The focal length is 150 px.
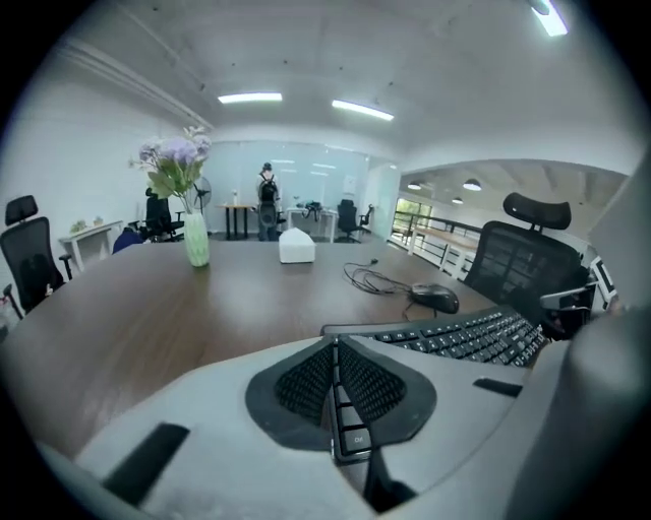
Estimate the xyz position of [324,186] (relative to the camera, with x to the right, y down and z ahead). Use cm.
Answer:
(-8.7, -171.1, 339.0)

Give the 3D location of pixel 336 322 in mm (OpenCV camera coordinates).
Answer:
(11, 91, 211)

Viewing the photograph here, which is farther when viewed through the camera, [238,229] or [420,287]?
[238,229]

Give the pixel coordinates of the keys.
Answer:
(351, 432)

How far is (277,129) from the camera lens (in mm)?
2727

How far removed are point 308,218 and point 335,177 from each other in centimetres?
118.4

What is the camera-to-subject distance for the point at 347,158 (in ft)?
10.67

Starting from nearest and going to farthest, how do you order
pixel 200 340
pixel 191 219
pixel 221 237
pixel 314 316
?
1. pixel 200 340
2. pixel 314 316
3. pixel 191 219
4. pixel 221 237

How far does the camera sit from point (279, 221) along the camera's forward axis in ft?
10.17

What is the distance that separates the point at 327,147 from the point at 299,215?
1.73 m

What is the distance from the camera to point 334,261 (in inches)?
16.60

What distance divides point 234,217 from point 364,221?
377.2cm

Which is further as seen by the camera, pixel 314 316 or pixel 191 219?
pixel 191 219

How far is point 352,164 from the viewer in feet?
10.88

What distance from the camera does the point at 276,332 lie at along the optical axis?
0.18m

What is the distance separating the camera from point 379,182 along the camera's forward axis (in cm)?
417.4

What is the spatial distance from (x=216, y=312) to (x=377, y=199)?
4.96m

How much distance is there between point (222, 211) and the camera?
10.169 ft
